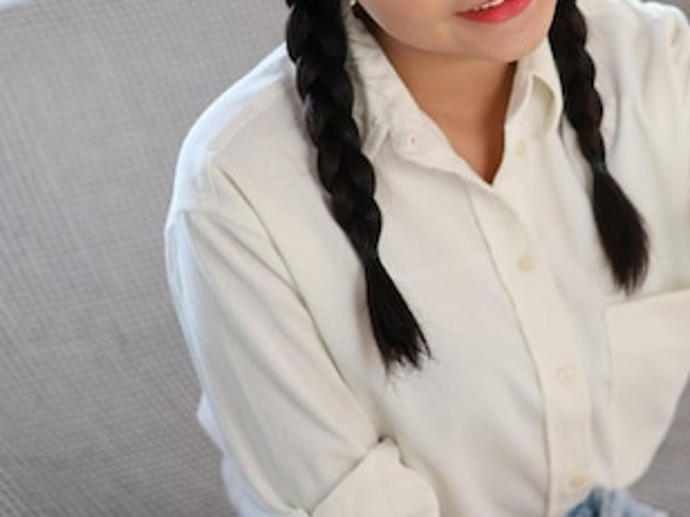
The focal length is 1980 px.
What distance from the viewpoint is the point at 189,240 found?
145 cm

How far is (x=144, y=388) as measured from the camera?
2.06m

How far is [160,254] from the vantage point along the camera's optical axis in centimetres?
210

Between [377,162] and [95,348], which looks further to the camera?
[95,348]

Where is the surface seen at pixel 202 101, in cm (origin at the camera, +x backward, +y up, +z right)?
(-215, 17, -15)

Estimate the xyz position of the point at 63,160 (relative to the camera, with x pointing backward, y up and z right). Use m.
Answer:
(-2.04, 0.10, -0.29)

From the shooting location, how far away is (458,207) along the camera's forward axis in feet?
4.94

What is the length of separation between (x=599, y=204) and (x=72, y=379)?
2.24 ft

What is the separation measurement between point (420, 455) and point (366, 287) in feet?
0.48

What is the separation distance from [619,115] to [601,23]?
0.29 ft

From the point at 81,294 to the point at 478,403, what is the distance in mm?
634

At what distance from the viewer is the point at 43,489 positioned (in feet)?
6.28

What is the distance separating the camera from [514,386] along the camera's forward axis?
4.97 ft

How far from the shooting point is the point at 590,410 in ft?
5.13

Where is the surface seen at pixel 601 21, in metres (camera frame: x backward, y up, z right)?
(-1.59, 0.19, 0.21)

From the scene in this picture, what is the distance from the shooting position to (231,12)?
7.25 ft

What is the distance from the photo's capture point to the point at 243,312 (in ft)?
4.68

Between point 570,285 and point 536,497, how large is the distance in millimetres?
174

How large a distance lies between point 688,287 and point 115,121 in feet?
2.39

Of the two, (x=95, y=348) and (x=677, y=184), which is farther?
(x=95, y=348)

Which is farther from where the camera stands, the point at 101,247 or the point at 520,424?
the point at 101,247
